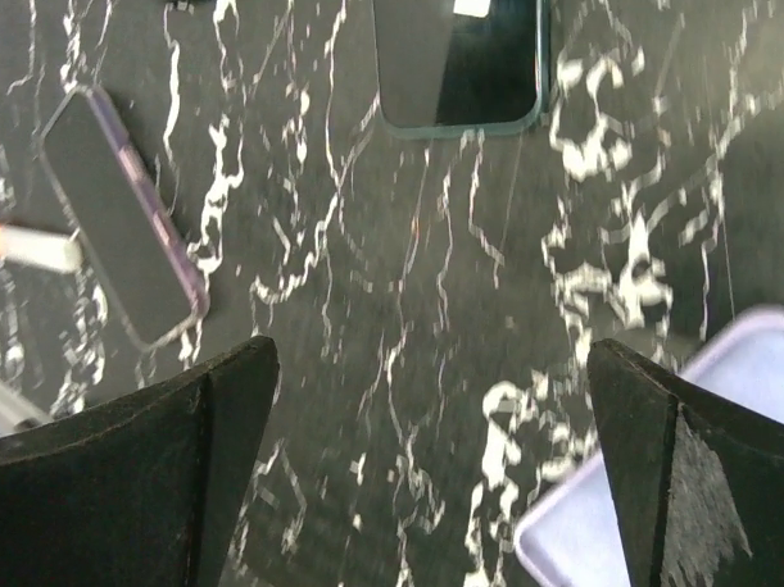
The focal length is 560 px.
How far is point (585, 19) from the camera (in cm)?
19.0
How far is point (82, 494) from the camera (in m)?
0.072
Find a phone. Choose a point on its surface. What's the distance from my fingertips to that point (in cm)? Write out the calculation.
Where the fingertips would meet: at (429, 351), depth ≈ 14.9 cm
Phone: at (135, 253), depth ≈ 32.9 cm
Forward = object depth − fingertip depth = 32.9 − 14.9 = 18.0 cm
Right of the fingertips ≈ -18.5 cm
Down from the fingertips ≈ -3.7 cm
Total distance = √(forward² + right² + down²) = √(18.0² + (-18.5)² + (-3.7)²) = 26.1 cm
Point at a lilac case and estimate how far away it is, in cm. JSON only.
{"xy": [96, 99], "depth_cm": 31.5}
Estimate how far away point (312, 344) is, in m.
0.288
